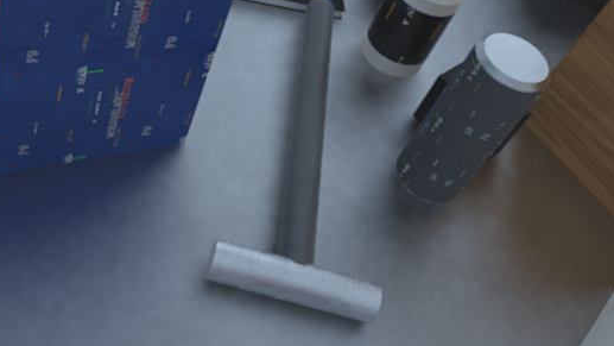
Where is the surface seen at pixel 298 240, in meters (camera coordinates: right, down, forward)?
(-0.006, 0.044, 0.511)

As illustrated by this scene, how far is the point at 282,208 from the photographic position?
555mm

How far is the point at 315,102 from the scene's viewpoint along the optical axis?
23.41 inches

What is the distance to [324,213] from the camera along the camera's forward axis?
566 millimetres

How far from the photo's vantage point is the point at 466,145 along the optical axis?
21.70 inches

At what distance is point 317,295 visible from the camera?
0.50 meters

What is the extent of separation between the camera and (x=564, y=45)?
799mm

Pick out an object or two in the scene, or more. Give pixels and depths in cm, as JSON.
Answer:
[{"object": "bottle", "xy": [417, 7], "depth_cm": 63.0}, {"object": "can", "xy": [472, 117], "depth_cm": 53.4}]

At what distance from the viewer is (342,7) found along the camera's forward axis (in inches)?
27.75

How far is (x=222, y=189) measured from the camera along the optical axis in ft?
1.79

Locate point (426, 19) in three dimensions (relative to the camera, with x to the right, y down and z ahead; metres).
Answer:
(0.096, -0.123, 0.636)
